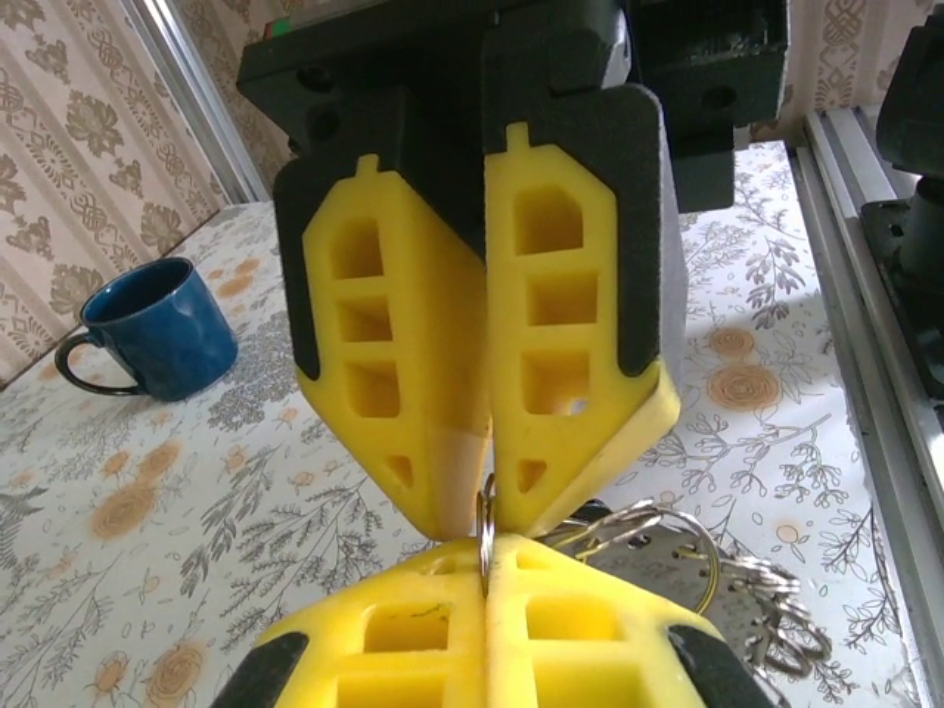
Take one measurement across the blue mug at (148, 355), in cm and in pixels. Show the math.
Actual size: about 10.8 cm
Edges: (108, 284), (173, 400)
Size in the image = sqrt((173 - 108)^2 + (400 - 284)^2) = 133 px
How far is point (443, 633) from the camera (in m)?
0.072
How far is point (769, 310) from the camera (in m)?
0.374
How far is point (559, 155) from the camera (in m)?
0.083
